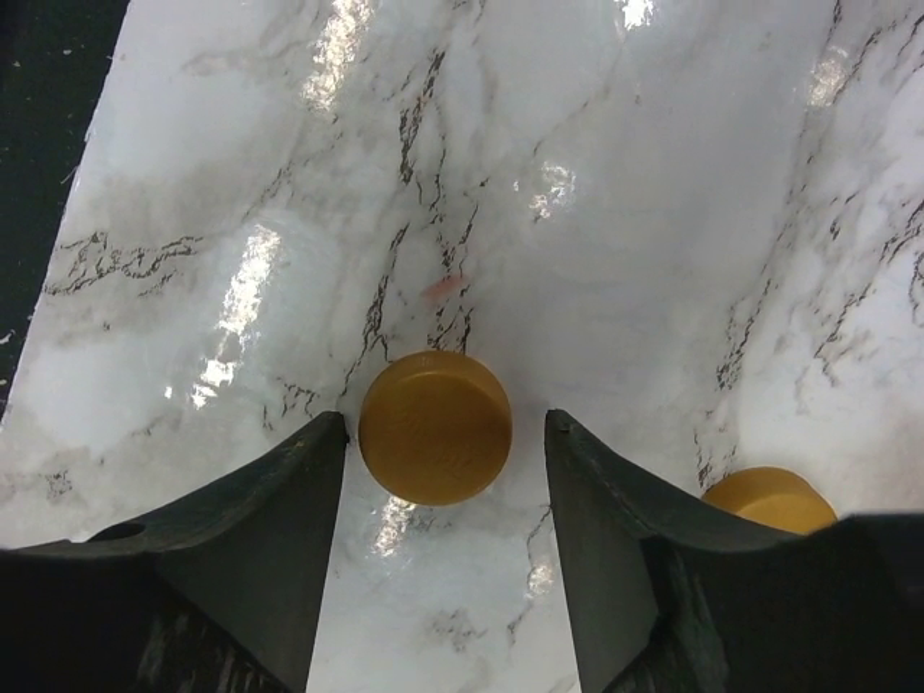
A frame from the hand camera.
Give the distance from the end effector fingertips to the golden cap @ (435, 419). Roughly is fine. 1 centimeter
